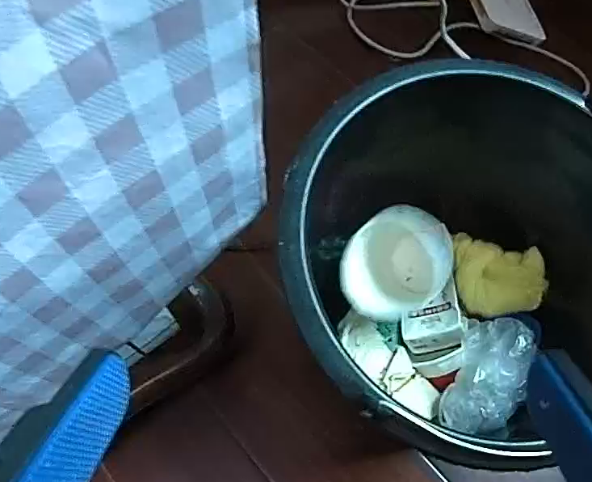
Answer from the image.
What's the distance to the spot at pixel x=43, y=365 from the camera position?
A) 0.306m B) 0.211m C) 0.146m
B

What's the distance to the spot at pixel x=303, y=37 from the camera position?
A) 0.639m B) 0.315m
A

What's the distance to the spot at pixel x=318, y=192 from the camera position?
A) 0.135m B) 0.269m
B

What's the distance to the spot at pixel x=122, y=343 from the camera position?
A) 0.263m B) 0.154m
A

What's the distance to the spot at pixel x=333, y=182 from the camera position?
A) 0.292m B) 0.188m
A

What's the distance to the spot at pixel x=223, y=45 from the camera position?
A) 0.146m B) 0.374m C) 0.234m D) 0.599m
A

